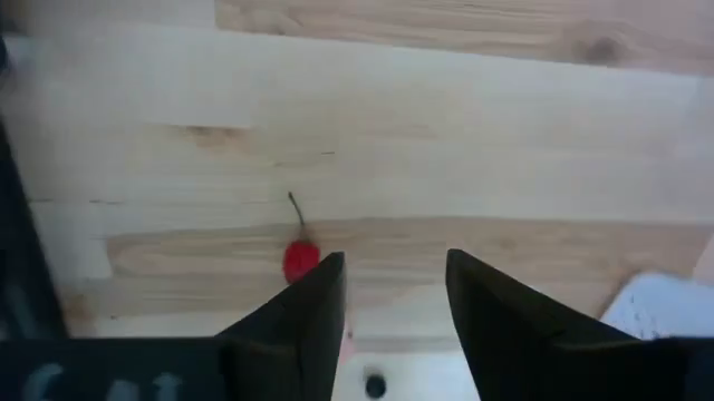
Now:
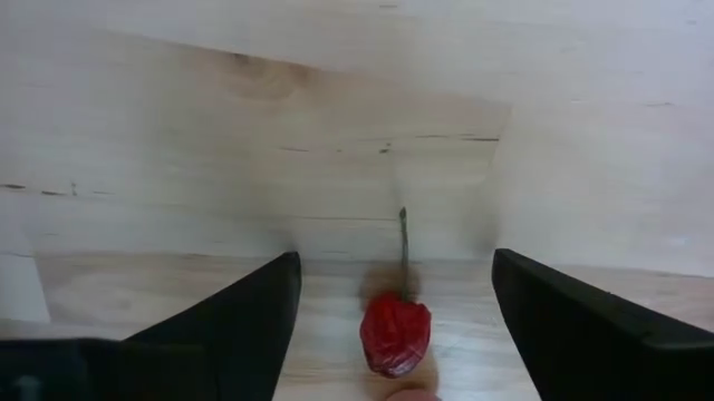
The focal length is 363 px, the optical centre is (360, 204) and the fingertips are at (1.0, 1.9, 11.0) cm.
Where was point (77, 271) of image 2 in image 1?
[127, 245]
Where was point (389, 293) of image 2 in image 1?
[295, 240]
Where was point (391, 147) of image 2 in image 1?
[281, 162]
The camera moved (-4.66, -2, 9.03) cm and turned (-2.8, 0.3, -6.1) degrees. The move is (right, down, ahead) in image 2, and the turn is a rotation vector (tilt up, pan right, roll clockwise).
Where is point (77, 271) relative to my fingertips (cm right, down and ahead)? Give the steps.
Same point in image 1: (127, 245)
Lens distortion: small
With the camera's turn undone = (127, 245) rotated by (2.8, -0.3, 6.1) degrees = (123, 202)
Disparity in y = 202 - 271 = -69 px
Pixels from centre = 202 - 204 = -2 px
Depth = (focal length * move down - pixels from centre * move ahead) / disparity = (363 * (-2) - (-2) * 9.03) / (-69) = (-726 - (-18.06)) / (-69) = -707.94 / (-69) = 10.3 cm
Right of the camera ≈ -8.2 cm
Down from the camera ≈ 1.9 cm
Offset = (right, down, depth) - fingertips = (-8.2, 1.9, 10.3) - (1.0, 1.9, 11.0) = (-9.2, 0.0, -0.7) cm
Between the fingers? no
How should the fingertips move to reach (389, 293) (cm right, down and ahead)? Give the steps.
Same point in image 1: (295, 240)
Lens distortion: small
With the camera's turn undone = (295, 240) rotated by (2.8, -0.3, 6.1) degrees = (291, 215)
Disparity in x = 291 - 389 = -98 px
Pixels from centre = 291 - 360 = -69 px
Depth = (focal length * move right - pixels from centre * move ahead) / disparity = (363 * (-4.66) - (-69) * 9.03) / (-98) = (-1691.58 - (-623.07)) / (-98) = -1068.51 / (-98) = 10.9 cm
Right of the camera = (x - centre x) * depth / focal length = (389 - 360) * 10.9 / 363 = 0.9 cm
Down from the camera = (y - centre y) * depth / focal length = (293 - 204) * 10.9 / 363 = 2.7 cm
Offset = (right, down, depth) - fingertips = (0.9, 2.7, 10.9) - (1.0, 1.9, 11.0) = (-0.1, 0.8, -0.1) cm
Between the fingers? yes
